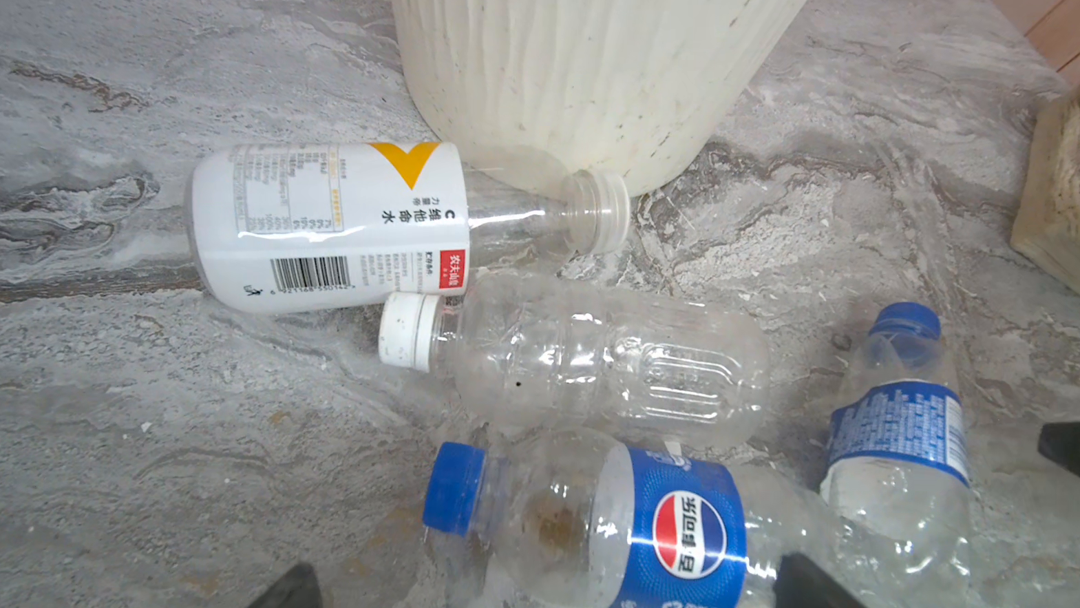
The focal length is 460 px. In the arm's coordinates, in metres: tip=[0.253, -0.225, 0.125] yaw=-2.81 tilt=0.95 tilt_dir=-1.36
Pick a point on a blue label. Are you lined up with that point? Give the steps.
Blue label: pixel (682, 584)
Where the gripper would land if it went straight down: (497, 584)
Gap right in the image ≈ 0.058 m
Gap up in the image ≈ 0.000 m
Image right, in the arm's axes = (cos(yaw), sin(yaw)) = (cos(-2.81), sin(-2.81)) = (-0.946, -0.326)
Image up, in the arm's axes = (-sin(yaw), cos(yaw)) = (0.326, -0.946)
Move = gap right · image right + gap up · image up = 0.058 · (-0.946, -0.326) + 0.000 · (0.326, -0.946) = (-0.055, -0.019) m
Target = tip + move = (0.253, -0.225) + (-0.055, -0.019) = (0.198, -0.244) m
Length of the move = √((-0.055)² + (-0.019)²) = 0.058 m
Lined up (within 0.02 m)? 0.058 ≥ 0.02, so no
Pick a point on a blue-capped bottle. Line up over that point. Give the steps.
Blue-capped bottle: pixel (898, 472)
Where the gripper would land if it went straight down: (497, 584)
Gap right in the image ≈ 0.155 m
Gap up in the image ≈ 0.036 m
Image right, in the arm's axes = (cos(yaw), sin(yaw)) = (cos(-2.81), sin(-2.81)) = (-0.946, -0.326)
Image up, in the arm's axes = (-sin(yaw), cos(yaw)) = (0.326, -0.946)
Move = gap right · image right + gap up · image up = 0.155 · (-0.946, -0.326) + 0.036 · (0.326, -0.946) = (-0.135, -0.085) m
Target = tip + move = (0.253, -0.225) + (-0.135, -0.085) = (0.118, -0.310) m
Length of the move = √((-0.135)² + (-0.085)²) = 0.160 m
Lined up to begin with (within 0.02 m)? 0.160 ≥ 0.02, so no
